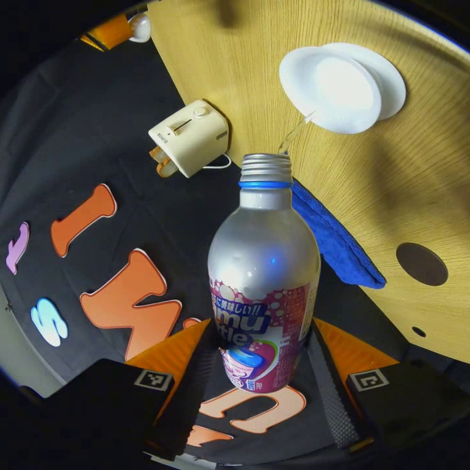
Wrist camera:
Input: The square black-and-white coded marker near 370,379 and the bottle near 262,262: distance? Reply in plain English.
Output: The 3D distance between the square black-and-white coded marker near 370,379 and the bottle near 262,262 comes to 8 cm.
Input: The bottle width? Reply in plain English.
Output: To grasp the bottle, the gripper must open about 6 cm.
